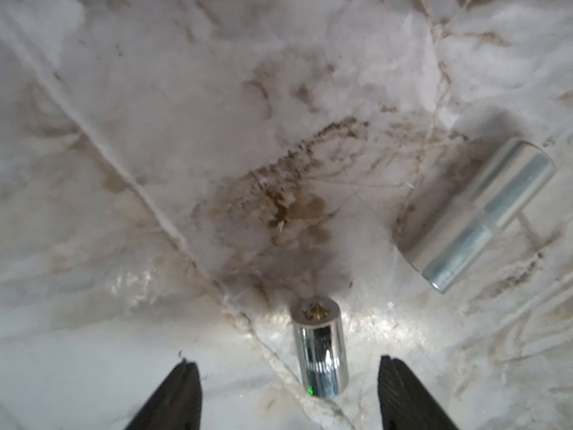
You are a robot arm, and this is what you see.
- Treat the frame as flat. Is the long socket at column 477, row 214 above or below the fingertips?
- In the frame, the long socket at column 477, row 214 is above the fingertips.
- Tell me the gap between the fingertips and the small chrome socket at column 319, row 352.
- The fingertips are 1.2 cm from the small chrome socket at column 319, row 352.
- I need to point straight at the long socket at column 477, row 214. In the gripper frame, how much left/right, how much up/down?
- To line the gripper up with the long socket at column 477, row 214 in its own frame, it should move 5.5 cm right and 3.6 cm up.
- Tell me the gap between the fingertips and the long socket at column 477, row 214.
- The fingertips are 6.9 cm from the long socket at column 477, row 214.
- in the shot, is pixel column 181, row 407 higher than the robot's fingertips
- No.
